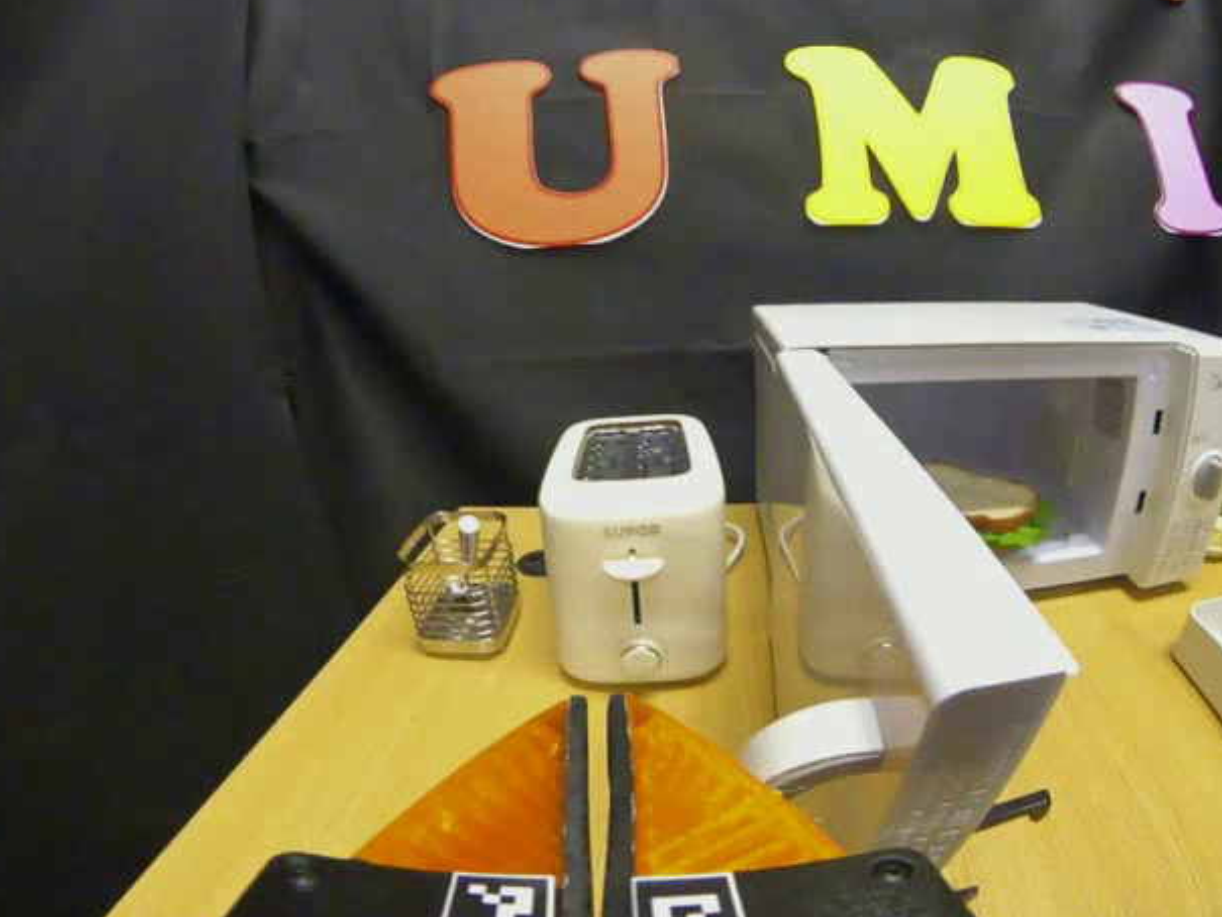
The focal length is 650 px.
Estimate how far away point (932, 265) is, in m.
0.766
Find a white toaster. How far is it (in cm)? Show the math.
Pixel: (635, 550)
Endpoints: (543, 561), (736, 541)
Apparent size = sqrt((736 - 543)**2 + (561 - 541)**2) = 194 px
True size ~ 12.4 cm
Depth = focal length * true size / apparent size = 650 * 12.4 / 194 = 41.5 cm
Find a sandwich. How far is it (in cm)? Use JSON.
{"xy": [988, 499], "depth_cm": 48.3}
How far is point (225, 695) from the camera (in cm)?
65.9
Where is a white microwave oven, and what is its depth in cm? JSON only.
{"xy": [1158, 392], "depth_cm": 38.6}
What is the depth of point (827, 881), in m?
0.063
